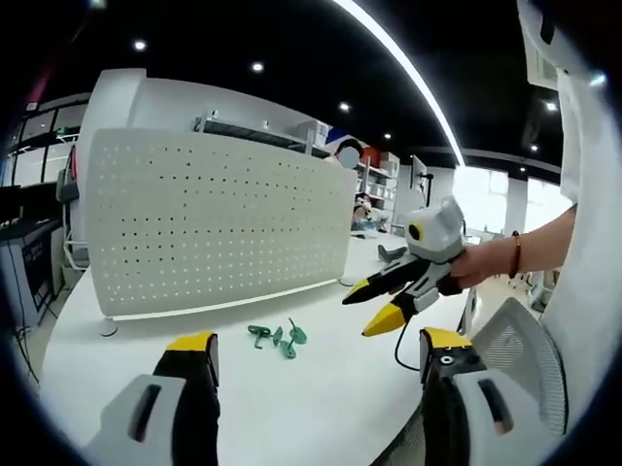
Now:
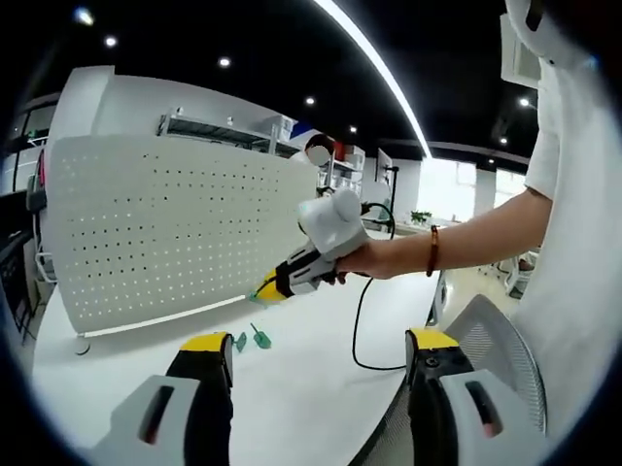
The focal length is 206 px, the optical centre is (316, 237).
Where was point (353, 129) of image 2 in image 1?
[387, 136]
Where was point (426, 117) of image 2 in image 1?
[458, 124]
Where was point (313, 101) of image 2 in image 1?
[347, 107]
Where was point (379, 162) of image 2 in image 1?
[414, 169]
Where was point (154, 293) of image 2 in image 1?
[182, 284]
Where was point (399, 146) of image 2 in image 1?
[433, 153]
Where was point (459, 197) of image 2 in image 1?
[491, 207]
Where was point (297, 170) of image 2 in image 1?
[332, 171]
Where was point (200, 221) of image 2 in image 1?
[234, 216]
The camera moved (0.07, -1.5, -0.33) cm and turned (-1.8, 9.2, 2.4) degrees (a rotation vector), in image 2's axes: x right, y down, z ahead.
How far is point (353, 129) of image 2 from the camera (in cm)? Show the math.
Match in image 1: (387, 136)
Lens distortion: too large to triangulate
Estimated depth ≈ 438.1 cm
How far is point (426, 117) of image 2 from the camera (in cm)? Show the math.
Match in image 1: (458, 124)
Lens distortion: too large to triangulate
Estimated depth ≈ 313.5 cm
